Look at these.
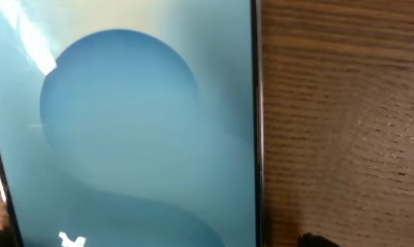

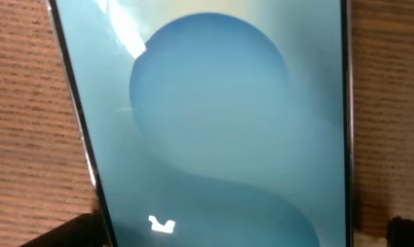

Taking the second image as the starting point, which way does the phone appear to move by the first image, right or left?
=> left
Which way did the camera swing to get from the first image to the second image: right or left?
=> left
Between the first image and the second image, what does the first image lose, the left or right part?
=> left
